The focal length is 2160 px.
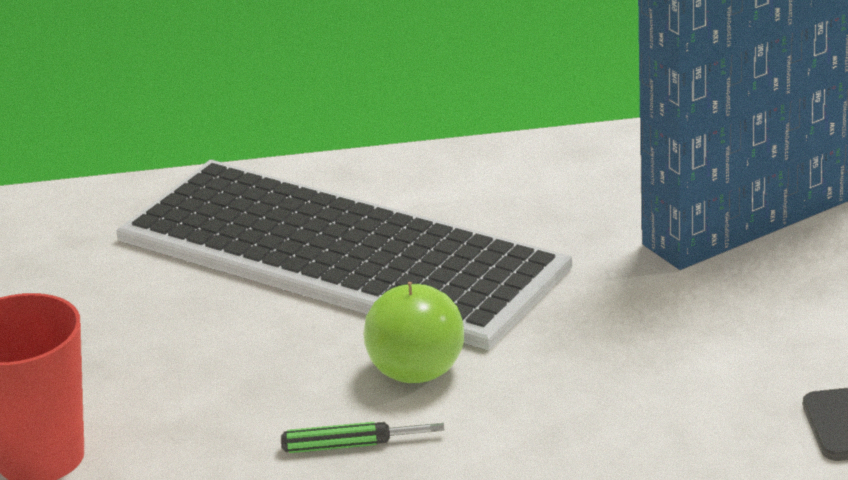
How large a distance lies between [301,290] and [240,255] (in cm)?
6.8

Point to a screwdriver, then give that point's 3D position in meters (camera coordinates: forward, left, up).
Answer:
[347, 435], at (1.522, 0.054, -0.138)

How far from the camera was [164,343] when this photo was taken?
166.0 cm

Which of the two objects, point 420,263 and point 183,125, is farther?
point 183,125

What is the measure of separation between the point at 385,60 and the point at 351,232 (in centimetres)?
221.8

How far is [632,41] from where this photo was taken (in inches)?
155.39

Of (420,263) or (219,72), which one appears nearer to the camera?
(420,263)

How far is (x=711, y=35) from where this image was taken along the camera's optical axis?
1611 millimetres

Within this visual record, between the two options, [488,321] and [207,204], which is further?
[207,204]

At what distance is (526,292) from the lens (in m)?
1.663

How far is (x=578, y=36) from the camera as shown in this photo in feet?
13.053

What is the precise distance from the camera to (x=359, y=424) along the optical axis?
60.16 inches

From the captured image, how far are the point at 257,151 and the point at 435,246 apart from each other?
6.515 ft

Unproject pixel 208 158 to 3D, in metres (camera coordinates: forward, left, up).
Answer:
(3.671, 0.366, 0.138)

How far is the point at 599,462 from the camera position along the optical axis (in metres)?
1.498

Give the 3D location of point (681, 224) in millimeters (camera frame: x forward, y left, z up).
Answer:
(1679, -200, 12)

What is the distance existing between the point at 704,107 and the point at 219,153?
6.959ft

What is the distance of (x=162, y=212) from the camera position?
179.7cm
